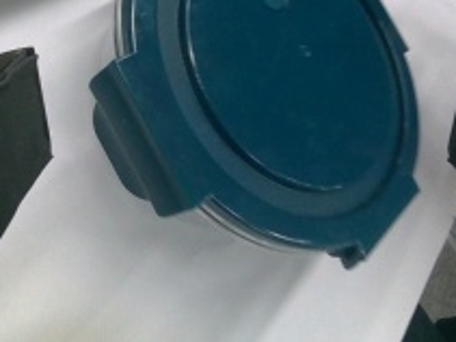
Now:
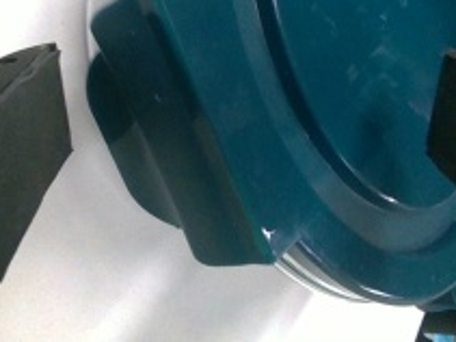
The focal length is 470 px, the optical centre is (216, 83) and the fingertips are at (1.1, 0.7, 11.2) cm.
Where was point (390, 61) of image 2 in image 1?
[292, 91]
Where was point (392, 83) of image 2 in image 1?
[292, 105]
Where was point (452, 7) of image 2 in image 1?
[353, 49]
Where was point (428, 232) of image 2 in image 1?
[336, 207]
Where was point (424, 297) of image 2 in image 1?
[326, 246]
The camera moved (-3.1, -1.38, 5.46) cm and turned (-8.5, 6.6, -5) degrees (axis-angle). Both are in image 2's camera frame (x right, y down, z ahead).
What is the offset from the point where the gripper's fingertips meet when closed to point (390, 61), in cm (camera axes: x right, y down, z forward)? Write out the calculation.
Match in image 1: (292, 91)
Lens distortion: small
Without the rotation = (292, 91) rotated by (8.5, -6.6, 5) degrees = (240, 25)
Parallax in x = 240 − 390 = -150 px
Pixels from centre = 240 − 216 = 24 px
Depth = (focal length × move right − pixels from centre × move ahead) ÷ parallax = (470 × (-3.1) − 24 × 5.46) ÷ (-150) = (-1457 − 131.04) ÷ (-150) = -1588.04 ÷ (-150) = 10.6 cm
Right of the camera = (x − centre x) × depth ÷ focal length = (390 − 216) × 10.6 ÷ 470 = 3.9 cm
Down from the camera = (y − centre y) × depth ÷ focal length = (61 − 83) × 10.6 ÷ 470 = -0.5 cm
Offset = (right, down, depth) − fingertips = (3.9, -0.5, 10.6) − (1.1, 0.7, 11.2) = (2.8, -1.2, -0.6) cm
Between the fingers? maybe
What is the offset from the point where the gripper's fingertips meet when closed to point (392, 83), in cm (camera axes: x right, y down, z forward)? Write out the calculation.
Match in image 1: (292, 105)
Lens distortion: small
Without the rotation = (292, 105) rotated by (8.5, -6.6, 5) degrees = (238, 39)
Parallax in x = 238 − 392 = -154 px
Pixels from centre = 238 − 216 = 22 px
Depth = (focal length × move right − pixels from centre × move ahead) ÷ parallax = (470 × (-3.1) − 22 × 5.46) ÷ (-154) = (-1457 − 120.12) ÷ (-154) = -1577.12 ÷ (-154) = 10.2 cm
Right of the camera = (x − centre x) × depth ÷ focal length = (392 − 216) × 10.2 ÷ 470 = 3.8 cm
Down from the camera = (y − centre y) × depth ÷ focal length = (83 − 83) × 10.2 ÷ 470 = 0.0 cm
Offset = (right, down, depth) − fingertips = (3.8, 0.0, 10.2) − (1.1, 0.7, 11.2) = (2.7, -0.7, -1.0) cm
Between the fingers? maybe
